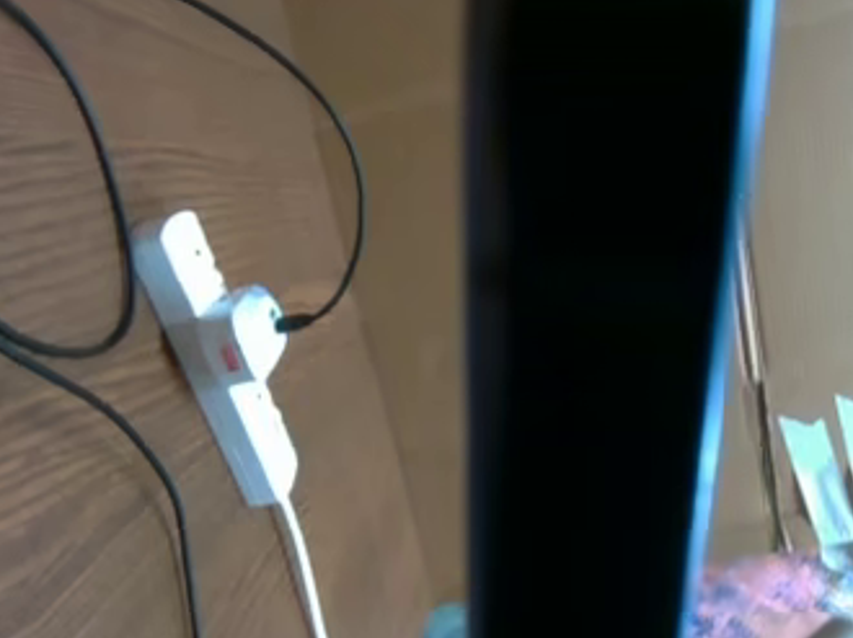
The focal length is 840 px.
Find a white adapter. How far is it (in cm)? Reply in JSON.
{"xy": [226, 339], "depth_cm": 50.9}
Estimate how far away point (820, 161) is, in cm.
91.9
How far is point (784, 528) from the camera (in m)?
1.047
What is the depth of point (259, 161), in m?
0.740
